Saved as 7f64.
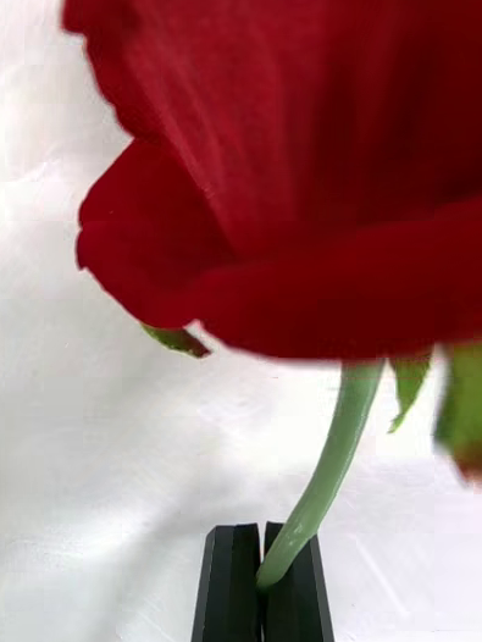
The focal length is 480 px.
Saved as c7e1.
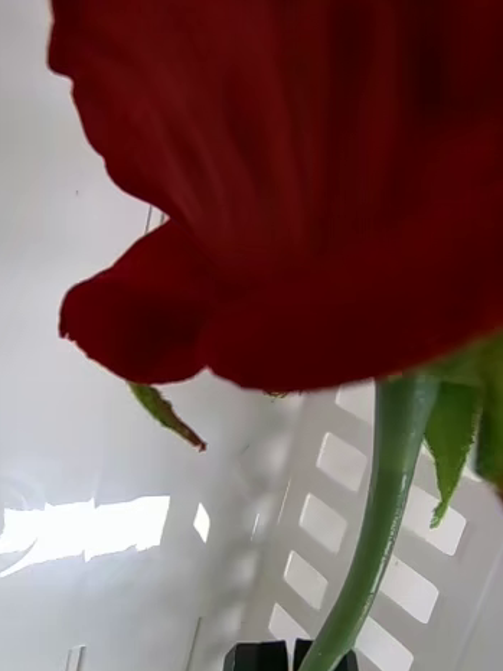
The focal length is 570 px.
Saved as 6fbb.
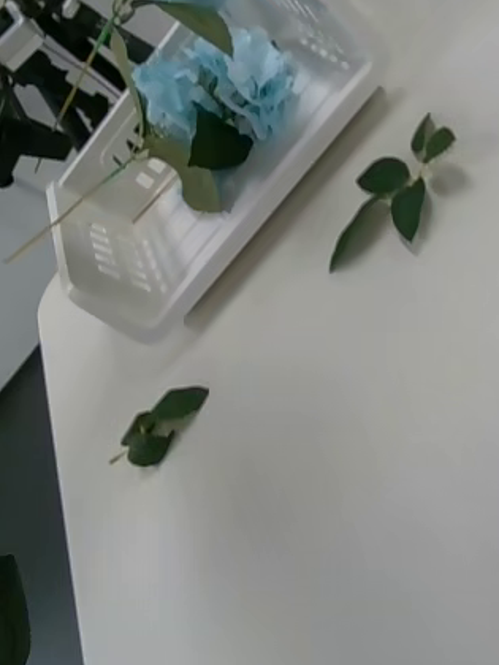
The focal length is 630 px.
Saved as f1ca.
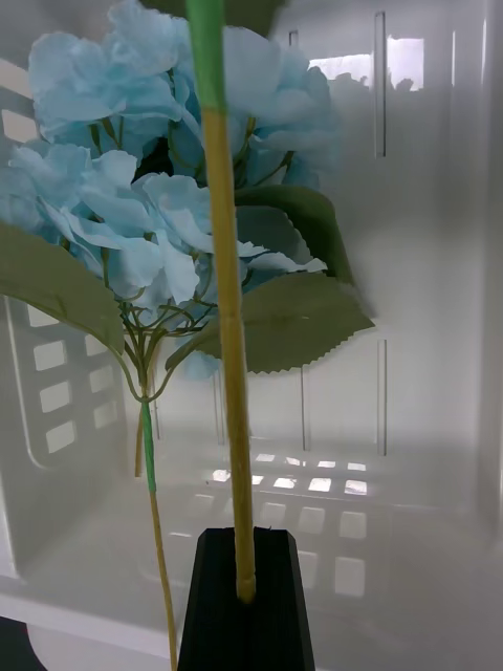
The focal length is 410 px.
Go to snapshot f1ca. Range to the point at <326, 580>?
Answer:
20.7 centimetres
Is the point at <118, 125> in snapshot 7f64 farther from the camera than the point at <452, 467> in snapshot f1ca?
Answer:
No
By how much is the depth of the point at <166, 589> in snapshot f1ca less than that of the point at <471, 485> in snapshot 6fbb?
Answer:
15.4 centimetres
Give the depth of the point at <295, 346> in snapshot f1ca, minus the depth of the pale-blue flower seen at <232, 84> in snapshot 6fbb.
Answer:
-37.5 centimetres
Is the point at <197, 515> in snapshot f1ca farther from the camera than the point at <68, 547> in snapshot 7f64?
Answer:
Yes
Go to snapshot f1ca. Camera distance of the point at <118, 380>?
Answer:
29.4 centimetres
